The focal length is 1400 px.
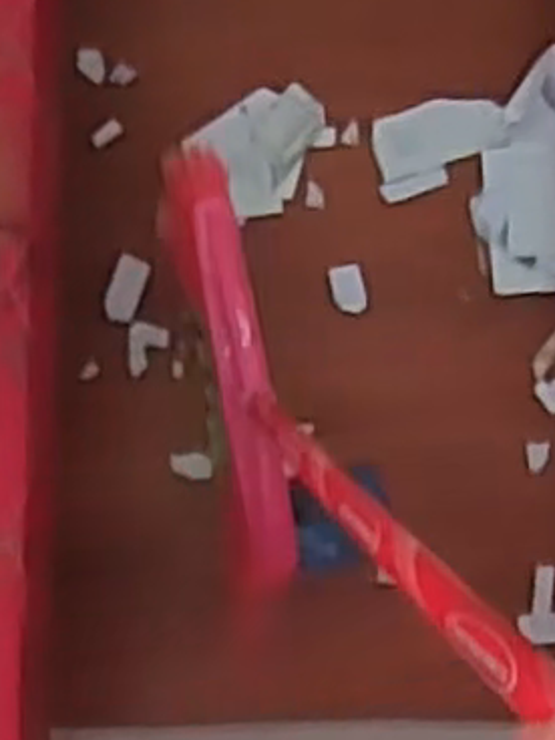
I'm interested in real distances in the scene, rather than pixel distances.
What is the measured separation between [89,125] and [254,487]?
381mm

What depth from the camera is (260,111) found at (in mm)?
1209

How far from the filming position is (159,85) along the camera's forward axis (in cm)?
122.3

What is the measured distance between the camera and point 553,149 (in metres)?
1.182

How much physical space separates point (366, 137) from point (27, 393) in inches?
19.81

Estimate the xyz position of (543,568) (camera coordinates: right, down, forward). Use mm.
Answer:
(222, 165, 1148)

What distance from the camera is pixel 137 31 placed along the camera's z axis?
1229 mm

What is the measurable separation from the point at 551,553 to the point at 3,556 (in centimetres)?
52.8

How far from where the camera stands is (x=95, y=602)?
1192 mm

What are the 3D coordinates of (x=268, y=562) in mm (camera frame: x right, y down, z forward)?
(-7, 144, 1044)

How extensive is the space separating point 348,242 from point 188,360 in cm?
17.6

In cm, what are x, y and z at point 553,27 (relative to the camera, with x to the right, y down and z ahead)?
(24.0, -29.7, 122.6)

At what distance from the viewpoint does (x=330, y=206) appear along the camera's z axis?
1.210 m

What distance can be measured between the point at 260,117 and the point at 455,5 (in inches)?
7.97

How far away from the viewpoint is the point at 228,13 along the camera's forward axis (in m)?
1.239

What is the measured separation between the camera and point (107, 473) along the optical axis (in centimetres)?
118.9

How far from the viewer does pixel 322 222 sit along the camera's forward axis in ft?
3.962
